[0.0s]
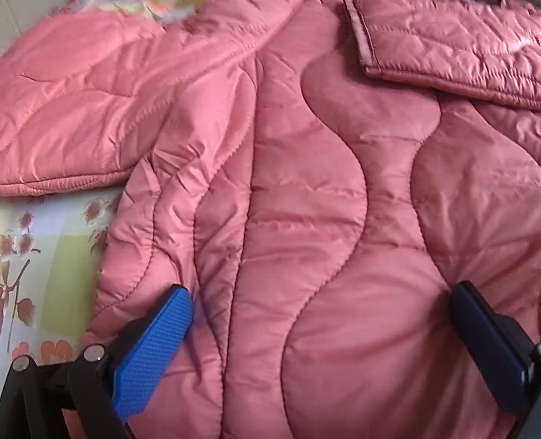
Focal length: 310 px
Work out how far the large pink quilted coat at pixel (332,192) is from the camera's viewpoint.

Approx. 11.0 centimetres

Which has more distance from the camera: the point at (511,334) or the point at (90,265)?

The point at (90,265)

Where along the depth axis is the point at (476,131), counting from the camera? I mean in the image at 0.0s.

Approx. 11.5 centimetres

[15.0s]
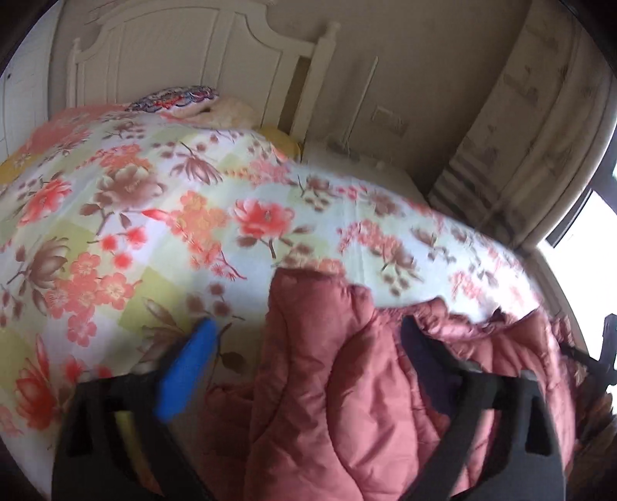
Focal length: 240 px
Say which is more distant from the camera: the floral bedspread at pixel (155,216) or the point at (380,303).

The point at (380,303)

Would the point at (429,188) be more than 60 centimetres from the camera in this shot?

Yes

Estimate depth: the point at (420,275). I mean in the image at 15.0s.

Approx. 28.7 centimetres

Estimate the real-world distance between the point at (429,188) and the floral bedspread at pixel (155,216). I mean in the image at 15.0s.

Approx. 126.0 centimetres

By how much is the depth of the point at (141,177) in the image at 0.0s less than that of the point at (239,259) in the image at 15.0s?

10.7 centimetres

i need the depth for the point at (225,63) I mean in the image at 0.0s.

Approx. 14.6 centimetres

